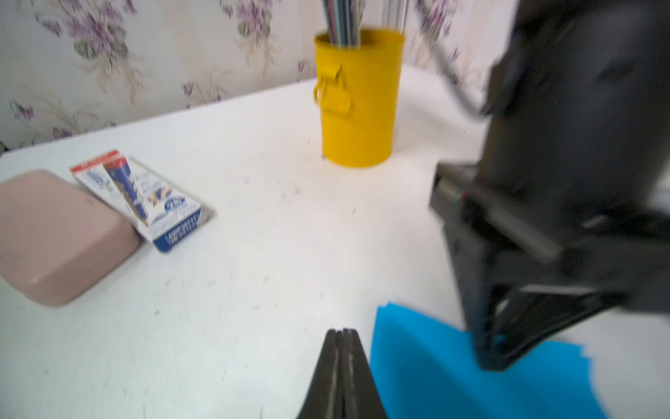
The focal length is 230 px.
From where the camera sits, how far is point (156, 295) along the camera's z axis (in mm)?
174

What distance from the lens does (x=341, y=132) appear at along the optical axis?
25.5cm

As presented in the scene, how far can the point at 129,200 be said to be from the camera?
22.2 cm

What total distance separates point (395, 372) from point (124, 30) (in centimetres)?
53.8

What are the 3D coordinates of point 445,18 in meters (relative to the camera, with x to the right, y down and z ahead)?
(0.221, -0.362, 0.481)

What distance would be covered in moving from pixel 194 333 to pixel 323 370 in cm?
12.7

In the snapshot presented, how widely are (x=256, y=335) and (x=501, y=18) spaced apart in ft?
1.85

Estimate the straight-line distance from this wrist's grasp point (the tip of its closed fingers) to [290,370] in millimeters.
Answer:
67

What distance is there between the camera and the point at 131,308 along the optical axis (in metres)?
0.17

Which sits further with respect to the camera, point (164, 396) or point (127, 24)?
point (127, 24)

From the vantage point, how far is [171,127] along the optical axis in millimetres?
361

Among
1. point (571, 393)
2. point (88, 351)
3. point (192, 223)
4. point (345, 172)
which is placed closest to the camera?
point (571, 393)

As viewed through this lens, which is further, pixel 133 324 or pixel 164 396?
pixel 133 324

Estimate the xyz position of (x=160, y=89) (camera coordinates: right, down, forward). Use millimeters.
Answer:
(-312, -194, 413)

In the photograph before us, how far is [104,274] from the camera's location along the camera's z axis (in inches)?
7.22

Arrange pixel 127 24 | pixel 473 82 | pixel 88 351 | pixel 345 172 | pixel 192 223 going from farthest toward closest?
pixel 473 82
pixel 127 24
pixel 345 172
pixel 192 223
pixel 88 351

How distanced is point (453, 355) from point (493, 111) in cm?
12.9

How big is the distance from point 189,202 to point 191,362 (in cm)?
13.0

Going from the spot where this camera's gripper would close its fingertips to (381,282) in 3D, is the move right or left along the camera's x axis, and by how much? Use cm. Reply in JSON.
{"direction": "right", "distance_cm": 3.3}

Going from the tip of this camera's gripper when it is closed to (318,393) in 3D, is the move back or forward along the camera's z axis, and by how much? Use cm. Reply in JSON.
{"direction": "back", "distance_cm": 3.0}

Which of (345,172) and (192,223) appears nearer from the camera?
(192,223)

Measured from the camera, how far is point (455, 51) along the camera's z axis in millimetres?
482

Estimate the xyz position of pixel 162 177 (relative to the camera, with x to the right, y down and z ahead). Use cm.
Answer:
(-20.4, -3.3, 27.4)

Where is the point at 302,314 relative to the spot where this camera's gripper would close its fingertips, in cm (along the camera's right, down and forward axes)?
(-2.5, 1.8, 6.8)

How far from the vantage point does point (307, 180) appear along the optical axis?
26.4 centimetres

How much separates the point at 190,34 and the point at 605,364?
60.2 cm

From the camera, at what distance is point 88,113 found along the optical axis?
14.88 inches
